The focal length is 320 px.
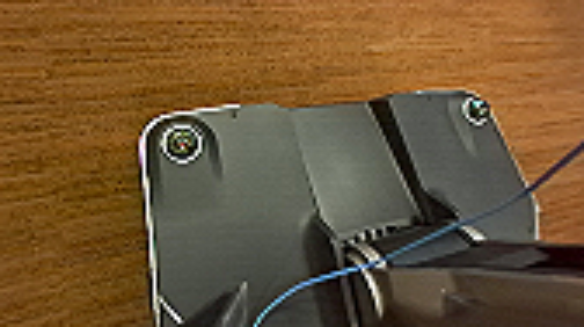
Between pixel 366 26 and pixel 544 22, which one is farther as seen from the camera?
pixel 544 22

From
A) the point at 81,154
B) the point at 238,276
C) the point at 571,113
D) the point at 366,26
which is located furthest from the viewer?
the point at 571,113

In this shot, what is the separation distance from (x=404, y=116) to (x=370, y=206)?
180 mm

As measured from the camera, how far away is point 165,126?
1.441 ft

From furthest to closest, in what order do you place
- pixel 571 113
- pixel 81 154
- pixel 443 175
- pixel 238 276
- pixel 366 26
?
pixel 571 113
pixel 366 26
pixel 81 154
pixel 443 175
pixel 238 276

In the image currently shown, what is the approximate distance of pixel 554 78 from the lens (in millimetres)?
1183

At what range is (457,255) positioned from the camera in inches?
14.11

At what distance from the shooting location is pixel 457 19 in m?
1.085

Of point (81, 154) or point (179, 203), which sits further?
point (81, 154)

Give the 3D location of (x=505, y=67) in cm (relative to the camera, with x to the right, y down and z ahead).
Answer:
(75.6, -33.9, 111.3)

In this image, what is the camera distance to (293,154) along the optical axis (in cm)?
47.7

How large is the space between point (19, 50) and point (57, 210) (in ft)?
1.196

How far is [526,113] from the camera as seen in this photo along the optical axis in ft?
3.595

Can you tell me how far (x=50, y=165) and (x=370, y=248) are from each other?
65.6cm

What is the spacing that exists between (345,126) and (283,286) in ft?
0.970

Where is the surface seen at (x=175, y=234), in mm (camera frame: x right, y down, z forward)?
(-150, 92, 408)

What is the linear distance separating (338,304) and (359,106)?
35.2 centimetres

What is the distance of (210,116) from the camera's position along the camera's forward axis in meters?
0.467

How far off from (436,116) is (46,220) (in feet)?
2.567

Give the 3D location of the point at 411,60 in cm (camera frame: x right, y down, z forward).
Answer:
(37.3, -31.9, 97.8)

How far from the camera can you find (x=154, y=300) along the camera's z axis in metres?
0.380

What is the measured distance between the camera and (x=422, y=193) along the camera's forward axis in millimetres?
526

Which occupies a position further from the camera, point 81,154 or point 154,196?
point 81,154
